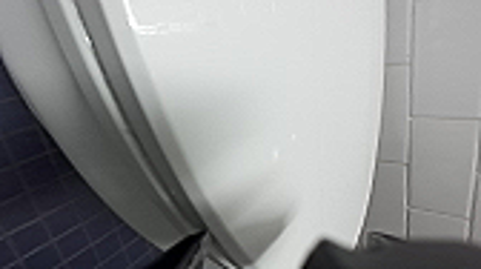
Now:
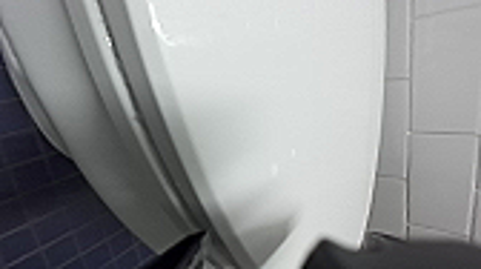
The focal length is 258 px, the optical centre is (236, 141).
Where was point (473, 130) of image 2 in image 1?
[474, 114]
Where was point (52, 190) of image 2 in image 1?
[60, 184]
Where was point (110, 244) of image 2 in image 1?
[118, 234]
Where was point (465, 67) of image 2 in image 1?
[467, 50]
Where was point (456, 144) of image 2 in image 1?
[457, 129]
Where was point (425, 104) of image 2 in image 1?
[426, 89]
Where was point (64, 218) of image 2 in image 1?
[73, 211]
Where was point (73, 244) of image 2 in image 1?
[83, 235]
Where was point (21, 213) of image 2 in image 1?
[31, 207]
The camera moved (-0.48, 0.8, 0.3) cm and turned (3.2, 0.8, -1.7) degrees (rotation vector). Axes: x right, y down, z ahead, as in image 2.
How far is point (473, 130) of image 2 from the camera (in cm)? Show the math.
In image 1: (474, 114)
Lens distortion: small
Without the rotation = (474, 114) rotated by (-3.2, -0.8, 1.7) degrees = (467, 136)
Disparity in x = 467 - 473 = -6 px, too small to triangulate
Depth ≈ 33.5 cm
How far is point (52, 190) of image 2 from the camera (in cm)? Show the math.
In image 1: (60, 184)
Lens distortion: small
Without the rotation = (60, 184) rotated by (-3.2, -0.8, 1.7) degrees = (51, 194)
Disparity in y = 194 - 190 = 4 px, too small to triangulate
Depth ≈ 45.1 cm
